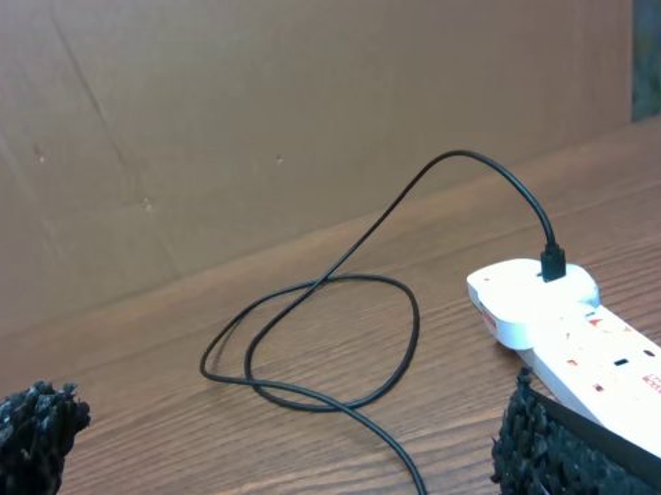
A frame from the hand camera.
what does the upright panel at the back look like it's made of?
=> it looks like it's made of brown cardboard.
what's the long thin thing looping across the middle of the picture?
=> a black cable
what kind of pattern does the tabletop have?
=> wood grain streaks
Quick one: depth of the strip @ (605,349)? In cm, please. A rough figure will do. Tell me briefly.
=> I'd say 29 cm.
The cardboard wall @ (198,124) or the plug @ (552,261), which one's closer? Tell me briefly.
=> The nearer one is the plug.
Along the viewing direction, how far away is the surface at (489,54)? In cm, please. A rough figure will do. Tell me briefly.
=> The camera is 58 cm from the surface at (489,54).
